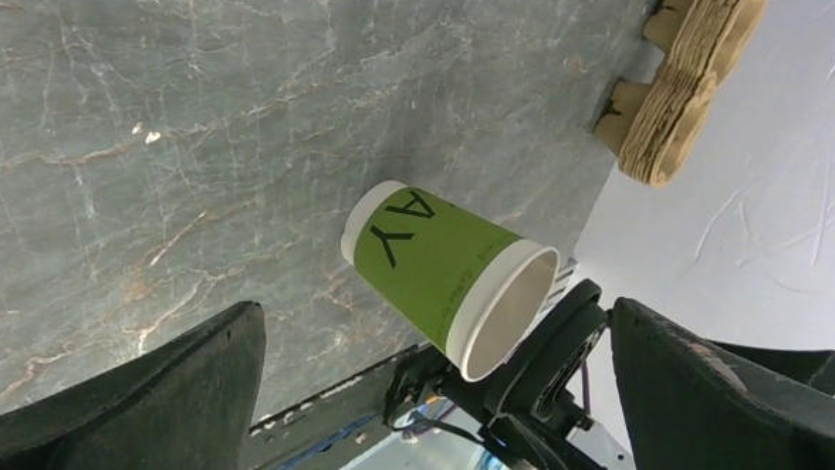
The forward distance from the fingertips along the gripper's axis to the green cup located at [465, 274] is eleven centimetres.
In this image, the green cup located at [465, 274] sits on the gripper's right.
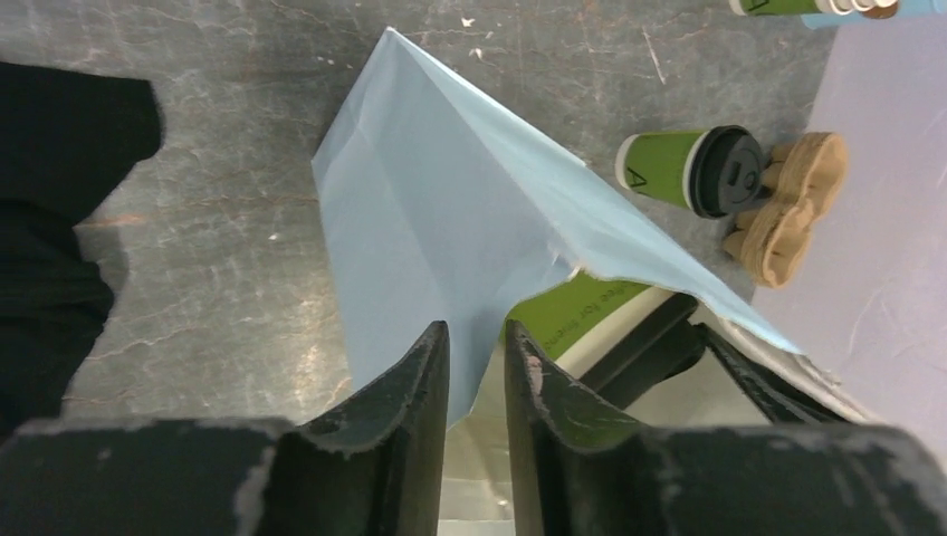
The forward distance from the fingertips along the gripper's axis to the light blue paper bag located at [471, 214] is five centimetres.
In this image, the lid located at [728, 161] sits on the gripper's right.
